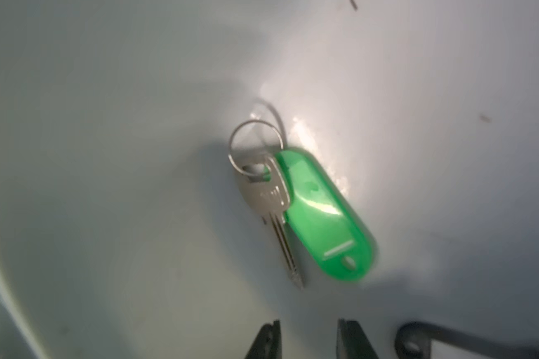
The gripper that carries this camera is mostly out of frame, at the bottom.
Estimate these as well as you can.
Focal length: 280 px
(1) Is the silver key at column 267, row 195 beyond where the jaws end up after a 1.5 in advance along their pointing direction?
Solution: nope
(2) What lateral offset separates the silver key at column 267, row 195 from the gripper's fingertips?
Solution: About 0.7 in left, I think.
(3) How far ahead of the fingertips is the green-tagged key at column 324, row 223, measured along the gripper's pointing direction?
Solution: 0.8 in forward.
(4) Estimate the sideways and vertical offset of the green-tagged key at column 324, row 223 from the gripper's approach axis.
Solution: Shift 0.1 in right and 1.4 in up.
